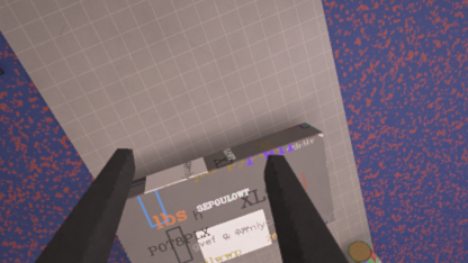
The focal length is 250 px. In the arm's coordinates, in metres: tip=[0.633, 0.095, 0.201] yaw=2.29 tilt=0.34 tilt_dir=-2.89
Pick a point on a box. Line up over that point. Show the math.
Box: at (216, 205)
Spot straight below the gripper: (182, 106)
Offset right in the image ≈ 0.031 m
Offset up in the image ≈ -0.088 m
Image right, in the arm's axes = (cos(yaw), sin(yaw)) = (cos(2.29), sin(2.29)) = (-0.659, 0.752)
Image up, in the arm's axes = (-sin(yaw), cos(yaw)) = (-0.752, -0.659)
Move = offset right · image right + offset up · image up = 0.031 · (-0.659, 0.752) + (-0.088) · (-0.752, -0.659) = (0.046, 0.081) m
Goal = tip + move = (0.633, 0.095) + (0.046, 0.081) = (0.679, 0.176) m
Distance to move = √(0.046² + 0.081²) = 0.093 m
Lined up already (within 0.02 m)? 0.093 ≥ 0.02, so no
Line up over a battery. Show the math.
Battery: at (368, 262)
Spot straight below the gripper: (182, 106)
Offset right in the image ≈ 0.218 m
Offset up in the image ≈ -0.180 m
Image right, in the arm's axes = (cos(yaw), sin(yaw)) = (cos(2.29), sin(2.29)) = (-0.659, 0.752)
Image up, in the arm's axes = (-sin(yaw), cos(yaw)) = (-0.752, -0.659)
Move = offset right · image right + offset up · image up = 0.218 · (-0.659, 0.752) + (-0.180) · (-0.752, -0.659) = (-0.008, 0.283) m
Goal = tip + move = (0.633, 0.095) + (-0.008, 0.283) = (0.625, 0.378) m
Distance to move = √((-0.008)² + 0.283²) = 0.283 m
Lined up already (within 0.02 m)? 0.283 ≥ 0.02, so no
